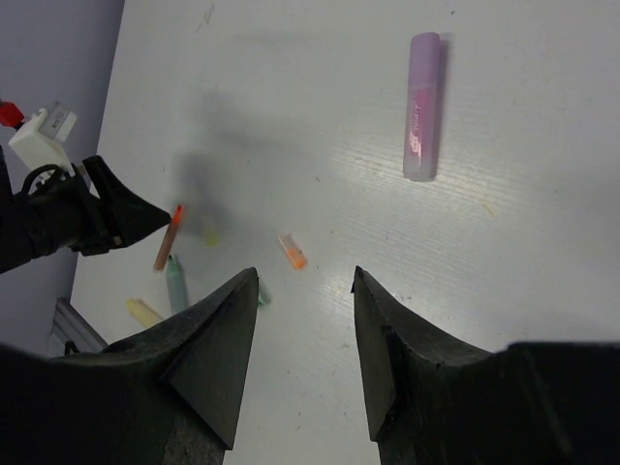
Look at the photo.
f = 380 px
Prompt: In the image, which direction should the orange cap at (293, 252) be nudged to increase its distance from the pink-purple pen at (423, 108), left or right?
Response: left

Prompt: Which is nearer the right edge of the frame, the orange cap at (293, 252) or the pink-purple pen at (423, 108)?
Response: the pink-purple pen

